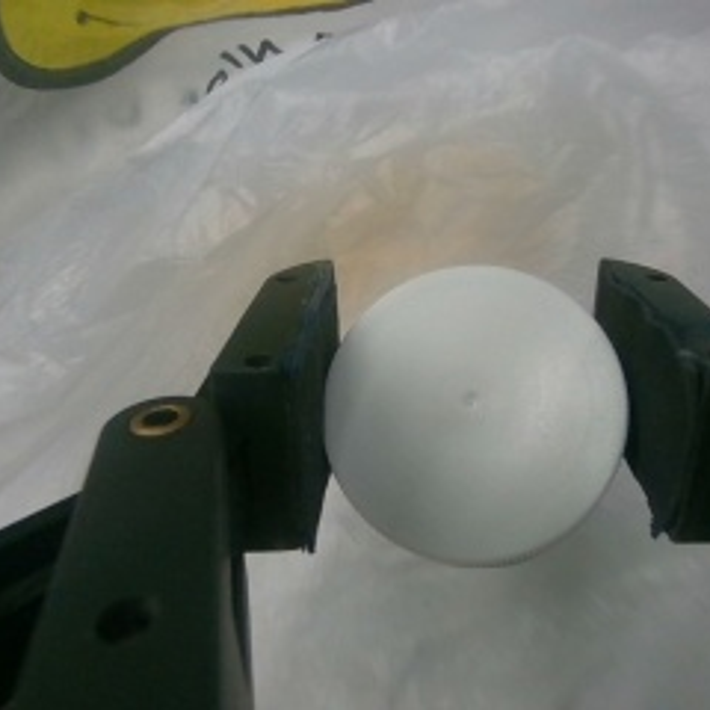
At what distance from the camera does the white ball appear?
9.3cm
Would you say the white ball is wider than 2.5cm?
yes
